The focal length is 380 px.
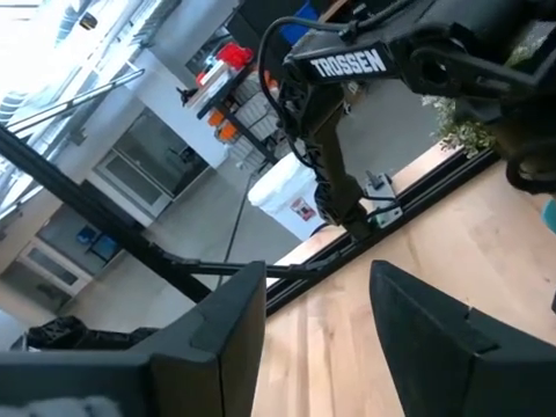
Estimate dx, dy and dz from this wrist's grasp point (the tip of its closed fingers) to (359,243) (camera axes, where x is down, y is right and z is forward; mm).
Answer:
(51, 151, 631)

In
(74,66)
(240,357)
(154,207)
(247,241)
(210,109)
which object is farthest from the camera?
(154,207)

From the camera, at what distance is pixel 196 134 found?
5.517m

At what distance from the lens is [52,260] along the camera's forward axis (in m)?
5.104

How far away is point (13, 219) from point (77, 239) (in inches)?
32.26

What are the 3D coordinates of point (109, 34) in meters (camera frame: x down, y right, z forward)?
(-2.100, -2.030, 4.490)

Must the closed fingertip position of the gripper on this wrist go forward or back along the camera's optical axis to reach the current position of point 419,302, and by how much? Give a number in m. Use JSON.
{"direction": "back", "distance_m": 0.033}

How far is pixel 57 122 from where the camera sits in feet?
15.491

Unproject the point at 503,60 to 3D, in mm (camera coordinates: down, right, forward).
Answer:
(-86, 131, 215)

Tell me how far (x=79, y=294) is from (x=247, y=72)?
13.801ft

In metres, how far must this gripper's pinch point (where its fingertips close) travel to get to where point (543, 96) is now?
0.191

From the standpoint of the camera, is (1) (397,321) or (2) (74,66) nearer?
(1) (397,321)

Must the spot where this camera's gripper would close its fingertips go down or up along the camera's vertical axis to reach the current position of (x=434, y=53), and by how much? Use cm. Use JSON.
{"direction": "up", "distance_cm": 11.0}

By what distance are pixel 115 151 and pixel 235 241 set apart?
262.9cm

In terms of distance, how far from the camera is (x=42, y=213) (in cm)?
507.5

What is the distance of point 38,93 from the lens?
4.175 meters

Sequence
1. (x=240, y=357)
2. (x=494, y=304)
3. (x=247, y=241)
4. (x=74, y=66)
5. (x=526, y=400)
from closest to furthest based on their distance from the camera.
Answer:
(x=526, y=400) < (x=240, y=357) < (x=494, y=304) < (x=247, y=241) < (x=74, y=66)

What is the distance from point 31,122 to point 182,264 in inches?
181.23

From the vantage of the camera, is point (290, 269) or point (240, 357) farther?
point (290, 269)

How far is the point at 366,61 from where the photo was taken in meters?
0.291

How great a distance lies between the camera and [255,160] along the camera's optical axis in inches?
113.52

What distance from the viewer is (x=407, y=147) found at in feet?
8.901

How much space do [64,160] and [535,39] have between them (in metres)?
5.990

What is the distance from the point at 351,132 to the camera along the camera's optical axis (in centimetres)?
379.1

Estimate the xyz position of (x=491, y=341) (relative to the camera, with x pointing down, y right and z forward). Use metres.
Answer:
(0.022, 0.035, 0.060)

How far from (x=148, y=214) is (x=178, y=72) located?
6.915 ft

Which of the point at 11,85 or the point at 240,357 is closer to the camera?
the point at 240,357
